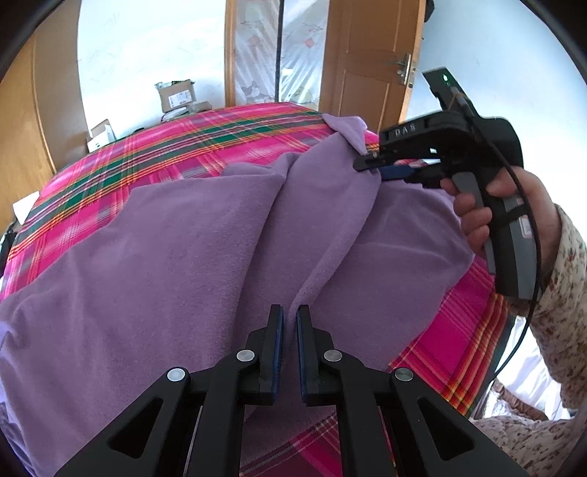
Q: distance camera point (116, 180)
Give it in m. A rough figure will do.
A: 0.26 m
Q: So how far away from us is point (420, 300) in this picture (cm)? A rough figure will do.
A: 15 cm
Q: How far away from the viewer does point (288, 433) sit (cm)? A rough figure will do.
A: 9 cm
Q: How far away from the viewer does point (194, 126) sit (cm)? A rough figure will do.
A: 41 cm
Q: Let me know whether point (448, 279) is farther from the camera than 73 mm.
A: yes
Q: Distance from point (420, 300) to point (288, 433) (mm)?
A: 129 mm
